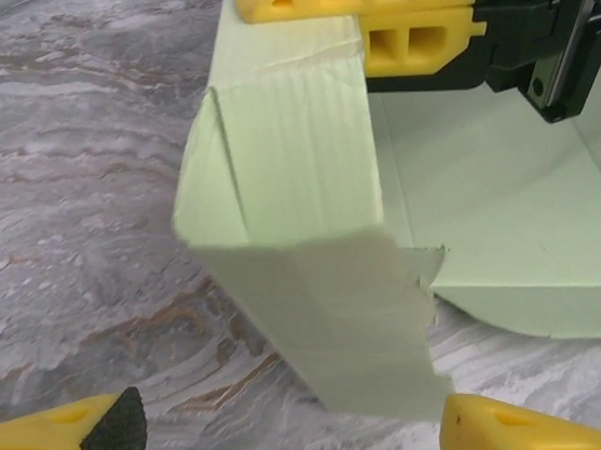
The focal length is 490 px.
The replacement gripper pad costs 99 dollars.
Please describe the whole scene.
A pale green box or folded piece of card, with some ragged edges, is on a grey marble-patterned surface. Yellow and black mechanical parts reach in at the top, and yellow tips show at the two bottom corners.
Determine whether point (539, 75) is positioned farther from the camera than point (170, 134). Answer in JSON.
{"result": false}
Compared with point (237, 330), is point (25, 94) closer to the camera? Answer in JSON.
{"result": false}
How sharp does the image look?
The image looks a little soft, with fine details slightly blurred.
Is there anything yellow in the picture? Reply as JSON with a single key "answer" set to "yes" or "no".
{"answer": "yes"}
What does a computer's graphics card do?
It processes and renders the images that are shown on the screen.
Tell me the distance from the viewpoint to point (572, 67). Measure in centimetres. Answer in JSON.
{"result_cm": 15.1}
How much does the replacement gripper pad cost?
99 dollars
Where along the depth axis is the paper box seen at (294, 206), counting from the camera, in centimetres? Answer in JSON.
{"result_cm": 11.3}
